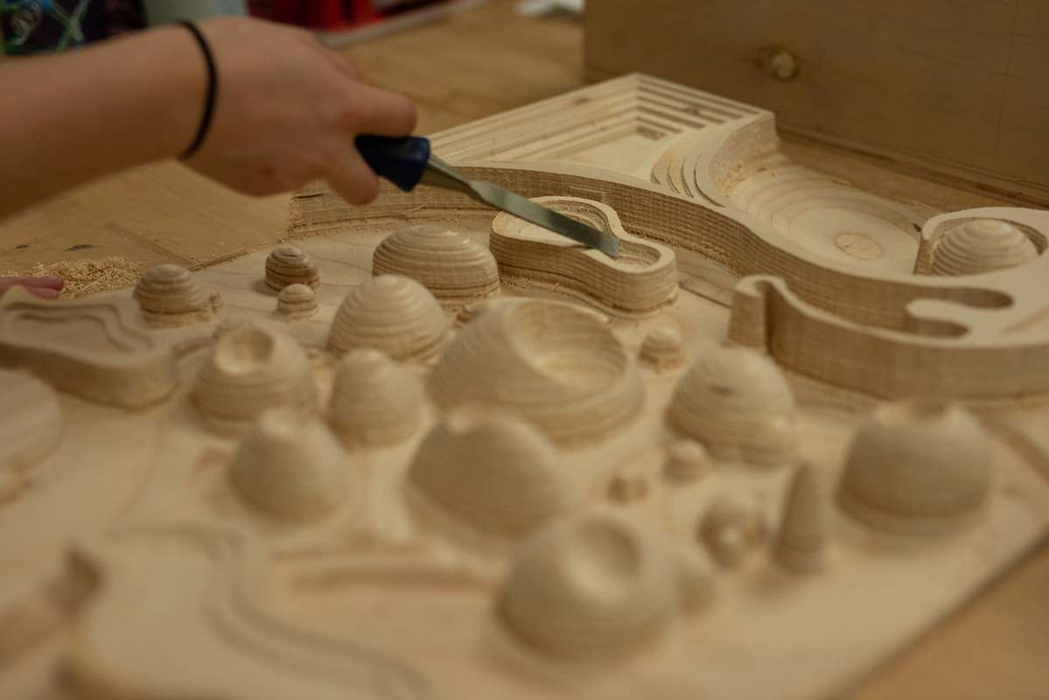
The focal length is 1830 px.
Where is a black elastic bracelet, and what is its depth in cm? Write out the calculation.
Location: (210, 89)
Edges: (195, 152), (196, 25)
Apparent size = √((196 - 195)² + (152 - 25)²) = 127 px
Real size ≈ 6.3 cm
Depth = focal length · real size / apparent size = 1830 · 6.3 / 127 = 90.8 cm
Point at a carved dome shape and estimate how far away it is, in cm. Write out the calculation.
Location: (541, 370)
Edges: (444, 352), (642, 391)
Apparent size = √((642 - 444)² + (391 - 352)²) = 202 px
Real size ≈ 10.3 cm
Depth = focal length · real size / apparent size = 1830 · 10.3 / 202 = 93.3 cm
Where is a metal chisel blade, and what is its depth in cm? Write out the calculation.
Location: (546, 217)
Edges: (470, 185), (618, 248)
Apparent size = √((618 - 470)² + (248 - 185)²) = 161 px
Real size ≈ 9.4 cm
Depth = focal length · real size / apparent size = 1830 · 9.4 / 161 = 106.8 cm
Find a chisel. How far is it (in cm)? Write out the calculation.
Location: (438, 173)
Edges: (354, 142), (617, 247)
Apparent size = √((617 - 354)² + (247 - 142)²) = 283 px
Real size ≈ 15.7 cm
Depth = focal length · real size / apparent size = 1830 · 15.7 / 283 = 101.5 cm
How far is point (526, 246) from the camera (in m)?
1.112
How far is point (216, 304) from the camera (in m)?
1.075
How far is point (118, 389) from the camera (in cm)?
95.5
